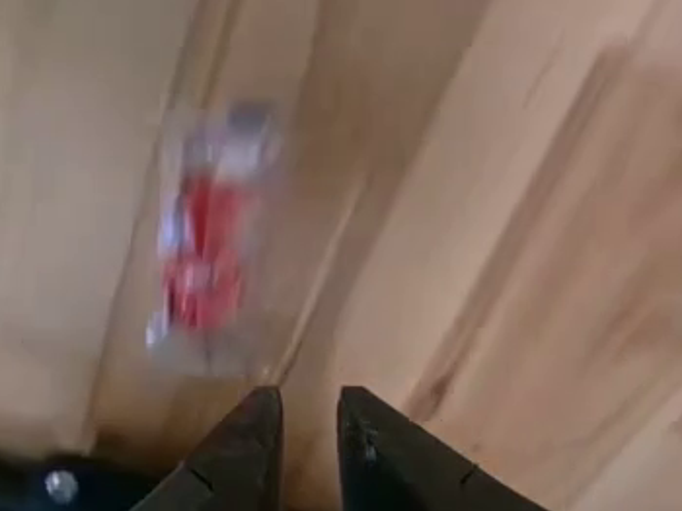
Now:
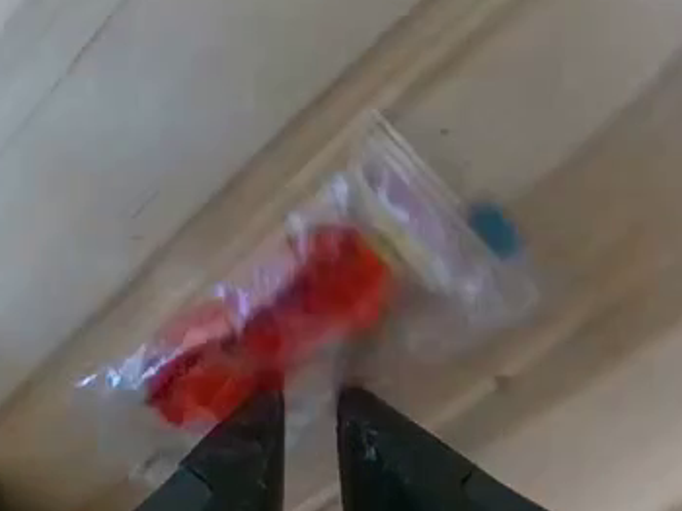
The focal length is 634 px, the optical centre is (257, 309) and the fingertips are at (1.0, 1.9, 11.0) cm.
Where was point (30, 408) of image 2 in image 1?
[111, 371]
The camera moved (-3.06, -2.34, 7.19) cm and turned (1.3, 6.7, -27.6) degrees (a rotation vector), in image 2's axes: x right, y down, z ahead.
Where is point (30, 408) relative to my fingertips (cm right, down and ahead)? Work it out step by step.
Match in image 1: (111, 371)
Lens distortion: small
With the camera's turn undone = (111, 371) rotated by (-1.3, -6.7, 27.6) degrees = (17, 292)
Shift in y = 292 - 408 = -116 px
Pixels from centre = 292 - 309 = -17 px
Depth = (focal length * move down - pixels from centre * move ahead) / shift = (634 * (-2.34) - (-17) * 7.19) / (-116) = (-1483.56 - (-122.23)) / (-116) = -1361.33 / (-116) = 11.7 cm
Right of the camera = (x - centre x) * depth / focal length = (30 - 257) * 11.7 / 634 = -4.2 cm
Down from the camera = (y - centre y) * depth / focal length = (408 - 309) * 11.7 / 634 = 1.8 cm
From the fingertips = (right, down, depth) - fingertips = (-4.2, 1.8, 11.7) - (1.0, 1.9, 11.0) = (-5.2, -0.1, 0.7) cm
Between the fingers? no
